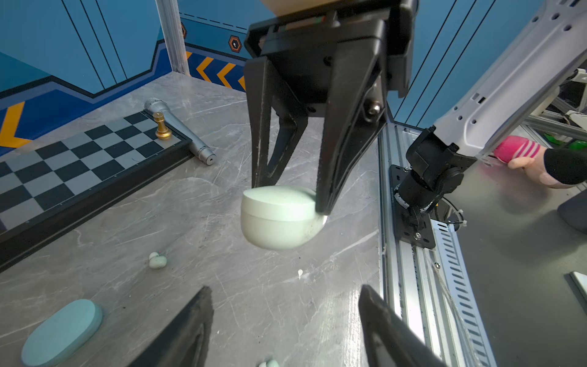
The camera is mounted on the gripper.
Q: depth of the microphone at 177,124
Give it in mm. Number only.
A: 450
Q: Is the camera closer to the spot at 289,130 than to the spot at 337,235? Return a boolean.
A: True
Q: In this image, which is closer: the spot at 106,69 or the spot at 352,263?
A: spot at 352,263
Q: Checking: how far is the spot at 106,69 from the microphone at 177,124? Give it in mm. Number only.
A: 294
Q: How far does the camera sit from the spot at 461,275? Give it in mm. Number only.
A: 345
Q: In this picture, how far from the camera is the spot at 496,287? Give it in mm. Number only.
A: 339
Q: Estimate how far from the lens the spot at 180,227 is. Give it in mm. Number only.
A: 334
